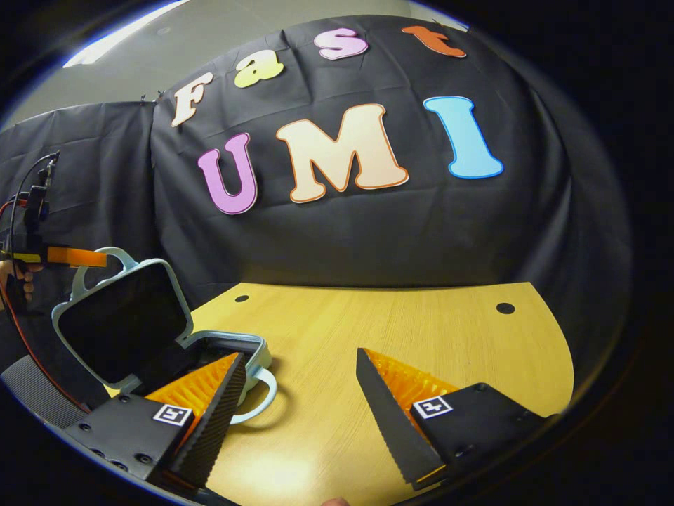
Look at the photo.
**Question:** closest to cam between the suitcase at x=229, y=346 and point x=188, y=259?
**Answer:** suitcase at x=229, y=346

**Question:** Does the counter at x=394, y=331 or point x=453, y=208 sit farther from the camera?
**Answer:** point x=453, y=208

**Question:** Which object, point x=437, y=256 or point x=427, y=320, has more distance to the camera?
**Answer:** point x=437, y=256

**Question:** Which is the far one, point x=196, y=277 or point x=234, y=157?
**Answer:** point x=196, y=277

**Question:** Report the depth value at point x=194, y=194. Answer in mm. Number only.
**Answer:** 761

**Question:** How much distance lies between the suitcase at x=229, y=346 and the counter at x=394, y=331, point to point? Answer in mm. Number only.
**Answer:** 375

